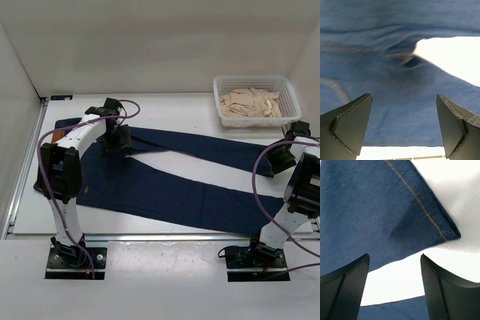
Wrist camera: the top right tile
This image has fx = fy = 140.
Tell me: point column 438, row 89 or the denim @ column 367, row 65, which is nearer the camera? denim @ column 367, row 65
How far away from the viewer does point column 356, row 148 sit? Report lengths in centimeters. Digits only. 11
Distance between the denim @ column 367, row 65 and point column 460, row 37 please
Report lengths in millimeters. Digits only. 125
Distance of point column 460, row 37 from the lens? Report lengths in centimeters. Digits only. 18
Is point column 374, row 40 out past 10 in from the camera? no
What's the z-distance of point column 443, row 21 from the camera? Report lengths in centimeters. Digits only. 16
